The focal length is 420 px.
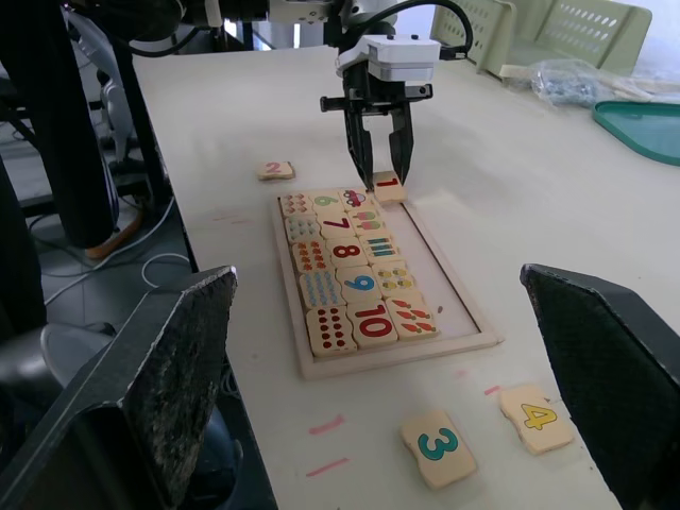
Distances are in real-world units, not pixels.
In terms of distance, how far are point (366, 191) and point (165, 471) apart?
13.59 inches

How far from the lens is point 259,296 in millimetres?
295

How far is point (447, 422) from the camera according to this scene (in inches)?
8.90

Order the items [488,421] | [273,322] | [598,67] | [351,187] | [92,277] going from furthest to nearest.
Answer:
[92,277] → [598,67] → [351,187] → [273,322] → [488,421]

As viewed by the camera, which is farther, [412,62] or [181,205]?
[181,205]

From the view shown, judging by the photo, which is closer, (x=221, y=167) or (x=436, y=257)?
(x=436, y=257)

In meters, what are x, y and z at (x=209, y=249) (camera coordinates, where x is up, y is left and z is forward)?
(0.002, 0.103, 0.332)

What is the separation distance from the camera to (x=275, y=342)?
266mm

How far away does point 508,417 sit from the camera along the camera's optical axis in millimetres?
232

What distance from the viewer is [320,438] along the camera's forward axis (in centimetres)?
22.0

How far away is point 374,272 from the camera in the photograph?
31.1 centimetres

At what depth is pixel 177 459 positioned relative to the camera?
6.8cm

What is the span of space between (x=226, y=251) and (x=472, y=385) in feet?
0.671

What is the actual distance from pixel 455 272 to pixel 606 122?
0.389 m

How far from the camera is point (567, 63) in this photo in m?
0.629

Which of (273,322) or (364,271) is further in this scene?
(364,271)

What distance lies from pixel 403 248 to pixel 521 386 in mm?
135

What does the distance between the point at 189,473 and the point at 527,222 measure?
1.202 feet

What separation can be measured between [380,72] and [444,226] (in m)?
0.140

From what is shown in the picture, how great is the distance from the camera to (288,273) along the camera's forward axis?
0.310m

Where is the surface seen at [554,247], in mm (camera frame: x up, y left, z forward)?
(4, -182, 350)

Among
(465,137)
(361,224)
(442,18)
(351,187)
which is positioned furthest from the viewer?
(442,18)

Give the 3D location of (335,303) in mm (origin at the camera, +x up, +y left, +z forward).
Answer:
(-35, 3, 286)
